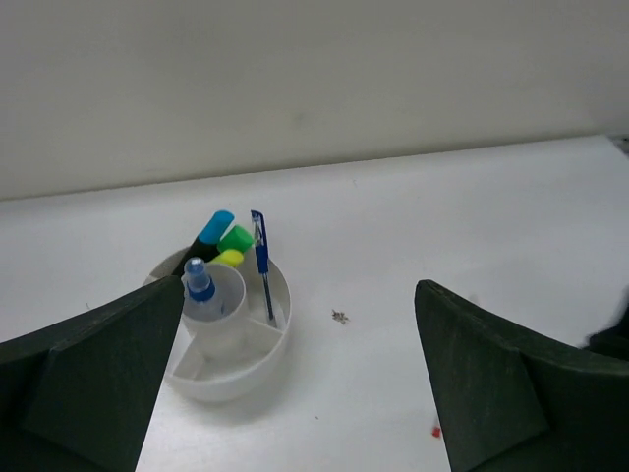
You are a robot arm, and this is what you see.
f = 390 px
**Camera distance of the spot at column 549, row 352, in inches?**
It's 3 in away.

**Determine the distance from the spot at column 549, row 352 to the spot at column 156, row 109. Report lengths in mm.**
That's roughly 503 mm.

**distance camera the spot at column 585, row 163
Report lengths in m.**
I'd say 0.67 m.

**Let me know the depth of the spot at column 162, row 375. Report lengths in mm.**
Approximately 132 mm.

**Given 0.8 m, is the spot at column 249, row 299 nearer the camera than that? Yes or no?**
yes

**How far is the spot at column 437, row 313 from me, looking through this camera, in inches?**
5 in or so.

